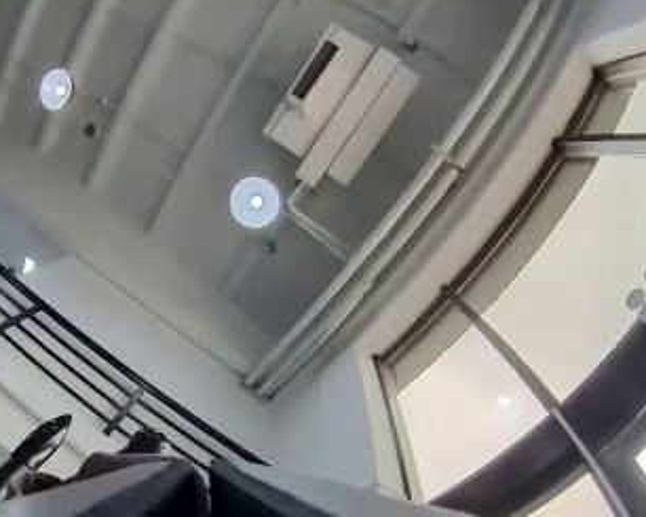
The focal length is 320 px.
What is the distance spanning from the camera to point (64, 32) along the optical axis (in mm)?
3529

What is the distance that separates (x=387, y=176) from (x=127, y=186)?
3.607m

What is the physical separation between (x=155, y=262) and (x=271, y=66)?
10.150 feet

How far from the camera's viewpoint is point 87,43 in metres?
3.613

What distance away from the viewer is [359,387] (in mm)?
2558

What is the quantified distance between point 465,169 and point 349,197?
4.112ft

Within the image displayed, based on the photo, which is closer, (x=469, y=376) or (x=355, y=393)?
(x=469, y=376)

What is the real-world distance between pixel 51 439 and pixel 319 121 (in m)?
3.585

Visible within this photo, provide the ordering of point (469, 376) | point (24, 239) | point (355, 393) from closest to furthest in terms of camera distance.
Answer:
point (469, 376), point (355, 393), point (24, 239)

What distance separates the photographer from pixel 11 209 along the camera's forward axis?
3.410 meters

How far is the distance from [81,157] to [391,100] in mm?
4479

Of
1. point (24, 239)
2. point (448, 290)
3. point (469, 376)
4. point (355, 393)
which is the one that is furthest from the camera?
point (24, 239)

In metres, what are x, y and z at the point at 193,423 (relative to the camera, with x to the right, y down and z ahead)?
(-1.053, 1.448, 2.389)

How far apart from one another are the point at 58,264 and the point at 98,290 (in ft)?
2.005

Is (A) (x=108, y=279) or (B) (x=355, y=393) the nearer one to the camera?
(B) (x=355, y=393)

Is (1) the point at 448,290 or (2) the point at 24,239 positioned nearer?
(1) the point at 448,290

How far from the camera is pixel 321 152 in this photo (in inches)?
133.72

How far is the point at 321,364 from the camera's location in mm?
3453

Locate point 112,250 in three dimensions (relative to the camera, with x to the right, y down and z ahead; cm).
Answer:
(-280.9, -19.5, 372.8)

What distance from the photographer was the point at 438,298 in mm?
3087

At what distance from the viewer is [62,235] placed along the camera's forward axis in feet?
10.879

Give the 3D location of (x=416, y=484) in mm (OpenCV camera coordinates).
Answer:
(679, 1335, 1785)

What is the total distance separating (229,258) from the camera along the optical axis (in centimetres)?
432.9
